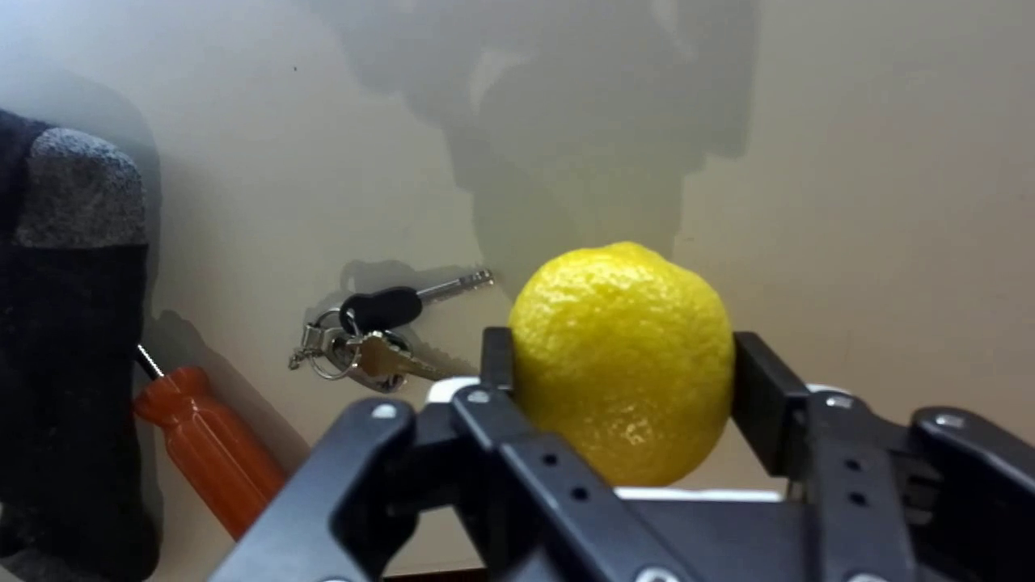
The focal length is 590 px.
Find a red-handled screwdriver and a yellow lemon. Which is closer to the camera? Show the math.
Red-handled screwdriver: at (214, 448), depth ≈ 23.7 cm
Yellow lemon: at (623, 404), depth ≈ 14.6 cm
Comparison: 14.6 < 23.7
Closer: yellow lemon
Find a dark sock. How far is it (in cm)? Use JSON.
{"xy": [73, 364], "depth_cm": 23.1}
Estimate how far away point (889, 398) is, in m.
0.207
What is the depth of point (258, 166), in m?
0.237
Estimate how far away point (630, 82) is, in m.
0.204
